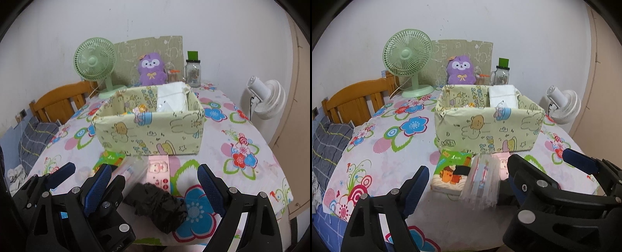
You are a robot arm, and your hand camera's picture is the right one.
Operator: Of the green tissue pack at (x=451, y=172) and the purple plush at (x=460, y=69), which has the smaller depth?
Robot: the green tissue pack
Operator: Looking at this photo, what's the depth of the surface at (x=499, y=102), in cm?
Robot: 26.7 cm
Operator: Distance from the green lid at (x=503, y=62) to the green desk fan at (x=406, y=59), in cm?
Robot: 45.6 cm
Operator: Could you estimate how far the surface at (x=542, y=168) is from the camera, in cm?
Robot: 20.7 cm
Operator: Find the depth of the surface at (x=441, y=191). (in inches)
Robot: 6.5 in
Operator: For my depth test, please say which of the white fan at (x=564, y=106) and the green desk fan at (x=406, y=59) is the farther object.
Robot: the white fan
